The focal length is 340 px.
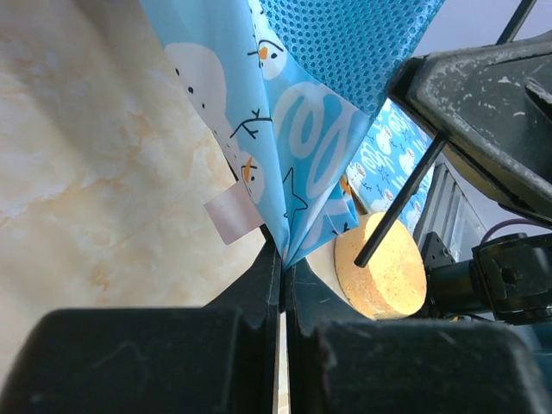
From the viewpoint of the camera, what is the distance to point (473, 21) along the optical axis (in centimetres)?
51.6

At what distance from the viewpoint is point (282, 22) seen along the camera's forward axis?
4.66 inches

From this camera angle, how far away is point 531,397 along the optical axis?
29 millimetres

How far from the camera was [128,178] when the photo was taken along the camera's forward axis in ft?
0.732

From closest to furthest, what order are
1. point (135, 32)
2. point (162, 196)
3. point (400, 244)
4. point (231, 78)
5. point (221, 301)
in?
point (221, 301), point (231, 78), point (162, 196), point (135, 32), point (400, 244)

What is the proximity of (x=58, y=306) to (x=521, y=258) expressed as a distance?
386 millimetres

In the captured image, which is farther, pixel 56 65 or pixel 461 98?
pixel 56 65

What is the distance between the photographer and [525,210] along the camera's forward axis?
12.1 centimetres

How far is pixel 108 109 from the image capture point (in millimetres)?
231

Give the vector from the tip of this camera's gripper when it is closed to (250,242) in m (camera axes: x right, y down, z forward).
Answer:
(-0.025, 0.009, 0.124)

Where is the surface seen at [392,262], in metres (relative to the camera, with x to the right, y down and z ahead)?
(0.111, 0.054, 0.332)

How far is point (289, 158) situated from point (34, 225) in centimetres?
15.2

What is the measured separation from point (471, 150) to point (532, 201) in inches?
1.15

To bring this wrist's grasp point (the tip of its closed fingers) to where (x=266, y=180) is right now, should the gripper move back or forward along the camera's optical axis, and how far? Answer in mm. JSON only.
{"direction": "back", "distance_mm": 37}

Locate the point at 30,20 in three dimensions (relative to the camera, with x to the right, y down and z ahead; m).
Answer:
(-0.161, -0.121, 0.216)

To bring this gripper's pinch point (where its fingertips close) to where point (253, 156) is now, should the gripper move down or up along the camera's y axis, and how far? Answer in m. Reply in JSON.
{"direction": "up", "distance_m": 0.036}

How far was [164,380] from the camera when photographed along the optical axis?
30 millimetres

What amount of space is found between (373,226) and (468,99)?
247mm

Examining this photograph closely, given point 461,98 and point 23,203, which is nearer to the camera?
point 461,98

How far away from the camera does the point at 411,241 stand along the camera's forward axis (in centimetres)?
37.2

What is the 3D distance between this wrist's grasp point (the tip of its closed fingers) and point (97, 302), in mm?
115

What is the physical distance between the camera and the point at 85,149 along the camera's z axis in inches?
8.33

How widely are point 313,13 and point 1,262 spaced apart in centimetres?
18.4

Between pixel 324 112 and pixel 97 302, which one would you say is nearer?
pixel 324 112

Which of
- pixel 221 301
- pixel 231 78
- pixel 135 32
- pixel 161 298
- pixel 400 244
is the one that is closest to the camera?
pixel 221 301

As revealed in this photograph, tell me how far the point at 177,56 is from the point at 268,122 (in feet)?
0.139

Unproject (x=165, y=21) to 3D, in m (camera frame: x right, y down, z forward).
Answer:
(-0.040, -0.065, 0.116)
